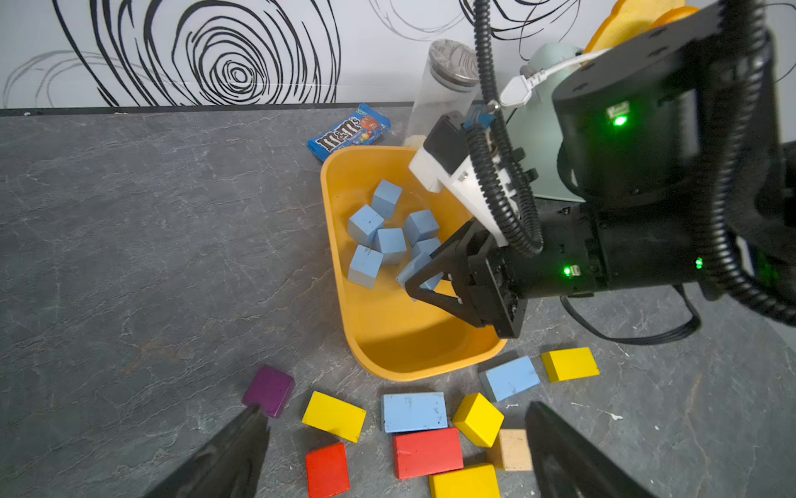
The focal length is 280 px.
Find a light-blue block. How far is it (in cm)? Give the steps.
Pixel: (413, 412)
Opposite edges: (382, 414), (445, 409)
Size in the image = √((445 - 382)² + (414 - 409)²) = 63 px
Actual size ≈ 6.0 cm
Distance from the camera = focal length · actual size / size in the image = 280 · 6.0 / 63 = 26.7 cm
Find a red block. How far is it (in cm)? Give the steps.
Pixel: (427, 452)
Opposite edges: (395, 458), (460, 448)
Size in the image = √((460 - 395)² + (458 - 448)²) = 66 px
Actual size ≈ 6.0 cm
Distance from the camera = focal length · actual size / size in the image = 280 · 6.0 / 66 = 25.5 cm
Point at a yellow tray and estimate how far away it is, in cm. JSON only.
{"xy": [407, 341], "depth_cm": 29.7}
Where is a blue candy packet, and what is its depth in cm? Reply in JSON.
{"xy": [366, 125], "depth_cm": 42.8}
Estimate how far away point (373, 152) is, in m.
0.334
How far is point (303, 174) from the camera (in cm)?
37.1
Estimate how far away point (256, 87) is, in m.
0.426
